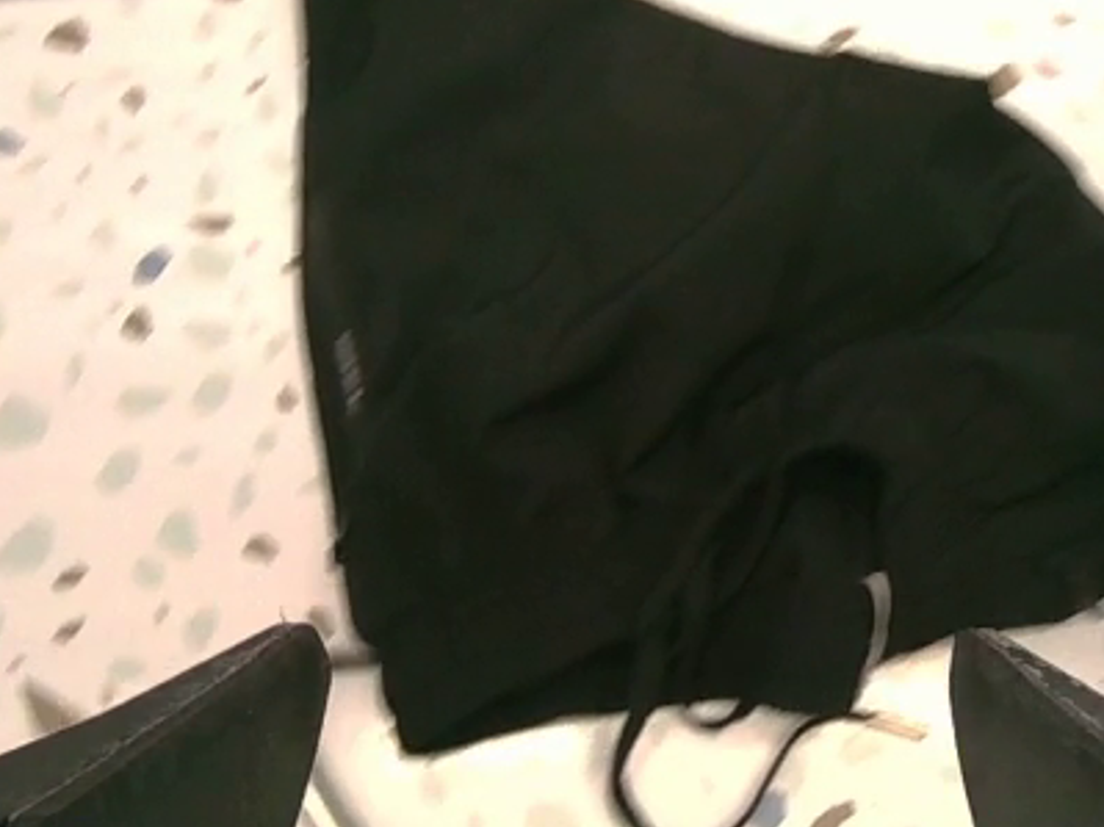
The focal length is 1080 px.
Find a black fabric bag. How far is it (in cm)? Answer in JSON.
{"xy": [742, 372], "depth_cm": 38.5}
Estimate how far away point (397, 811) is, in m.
0.38
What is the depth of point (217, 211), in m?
0.45
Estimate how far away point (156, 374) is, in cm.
42.7
